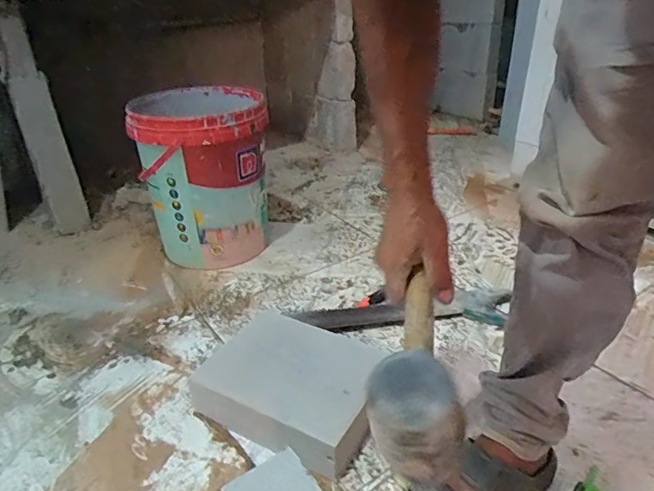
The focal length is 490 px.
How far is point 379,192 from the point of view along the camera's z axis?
1.506 meters

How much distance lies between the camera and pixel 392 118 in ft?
1.536

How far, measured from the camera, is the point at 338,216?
138.1 cm

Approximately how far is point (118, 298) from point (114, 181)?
28.36 inches

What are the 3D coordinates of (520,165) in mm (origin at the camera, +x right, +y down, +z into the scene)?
(539, -223, 1352)

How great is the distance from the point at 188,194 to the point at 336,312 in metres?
0.408

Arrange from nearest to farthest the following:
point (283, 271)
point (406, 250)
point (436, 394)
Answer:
point (436, 394), point (406, 250), point (283, 271)

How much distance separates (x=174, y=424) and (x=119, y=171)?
120.2cm

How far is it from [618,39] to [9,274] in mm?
1245

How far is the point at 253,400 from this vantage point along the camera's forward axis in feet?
2.495

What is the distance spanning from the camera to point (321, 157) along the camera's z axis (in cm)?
176.3

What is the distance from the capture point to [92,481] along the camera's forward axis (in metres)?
0.665

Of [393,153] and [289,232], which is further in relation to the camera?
[289,232]

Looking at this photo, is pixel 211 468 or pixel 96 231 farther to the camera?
pixel 96 231

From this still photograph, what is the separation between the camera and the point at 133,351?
894 mm

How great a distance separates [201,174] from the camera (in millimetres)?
1030

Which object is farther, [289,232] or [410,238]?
[289,232]

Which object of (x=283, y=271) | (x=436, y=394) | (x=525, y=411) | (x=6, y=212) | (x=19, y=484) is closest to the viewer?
(x=436, y=394)

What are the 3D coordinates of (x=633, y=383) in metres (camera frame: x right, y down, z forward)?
(0.512, 0.230, 0.811)

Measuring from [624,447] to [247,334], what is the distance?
61.3 cm

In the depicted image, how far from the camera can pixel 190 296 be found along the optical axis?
105.0cm

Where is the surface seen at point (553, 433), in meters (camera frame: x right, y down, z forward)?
(0.283, 0.235, 0.606)

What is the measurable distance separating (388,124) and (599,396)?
612mm
